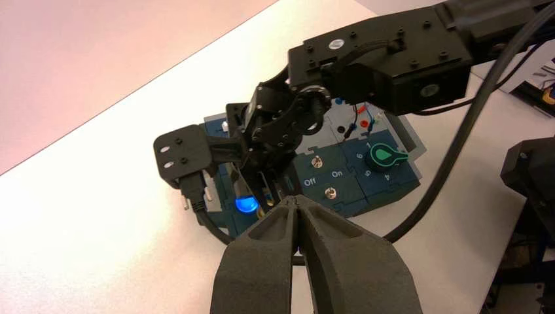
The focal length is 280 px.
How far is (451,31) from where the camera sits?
0.640 ft

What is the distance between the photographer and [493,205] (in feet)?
1.799

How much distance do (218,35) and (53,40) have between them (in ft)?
1.169

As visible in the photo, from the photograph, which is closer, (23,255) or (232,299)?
(232,299)

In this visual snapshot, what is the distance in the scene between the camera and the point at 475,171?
1.899 ft

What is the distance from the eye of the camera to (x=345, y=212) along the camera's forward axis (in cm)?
41.9

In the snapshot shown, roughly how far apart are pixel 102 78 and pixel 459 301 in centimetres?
78.3

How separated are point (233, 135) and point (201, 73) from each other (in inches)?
15.36

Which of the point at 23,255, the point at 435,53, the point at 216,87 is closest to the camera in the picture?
the point at 435,53

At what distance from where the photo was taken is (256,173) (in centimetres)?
30.0

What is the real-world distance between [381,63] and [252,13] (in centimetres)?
62.2

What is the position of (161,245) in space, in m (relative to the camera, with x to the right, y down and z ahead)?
(-0.184, 0.138, 0.450)

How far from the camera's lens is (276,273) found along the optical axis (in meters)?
0.072

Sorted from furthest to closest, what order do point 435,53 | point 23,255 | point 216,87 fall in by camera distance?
1. point 216,87
2. point 23,255
3. point 435,53

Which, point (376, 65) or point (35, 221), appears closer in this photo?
point (376, 65)

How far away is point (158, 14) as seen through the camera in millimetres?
686

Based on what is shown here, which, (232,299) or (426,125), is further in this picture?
(426,125)

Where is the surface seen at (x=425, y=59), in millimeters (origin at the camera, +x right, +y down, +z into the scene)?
(99, -67, 189)

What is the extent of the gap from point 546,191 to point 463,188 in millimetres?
129

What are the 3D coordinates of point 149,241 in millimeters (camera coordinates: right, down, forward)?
(-203, 132, 451)

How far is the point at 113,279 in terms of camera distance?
42.2 centimetres

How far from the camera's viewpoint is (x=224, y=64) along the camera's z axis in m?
0.635

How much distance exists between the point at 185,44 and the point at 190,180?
0.520 metres
